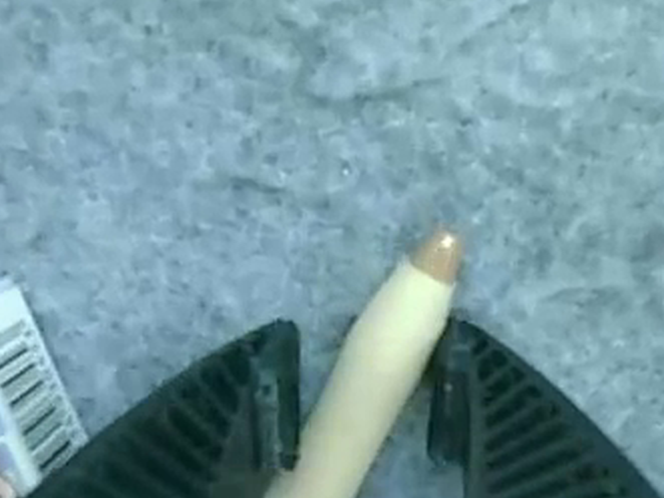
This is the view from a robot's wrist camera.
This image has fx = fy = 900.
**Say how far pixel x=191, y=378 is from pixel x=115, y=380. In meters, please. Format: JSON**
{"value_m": 0.024}

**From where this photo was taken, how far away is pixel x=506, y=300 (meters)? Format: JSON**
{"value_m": 0.120}

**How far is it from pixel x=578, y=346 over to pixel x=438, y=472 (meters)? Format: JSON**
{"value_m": 0.026}

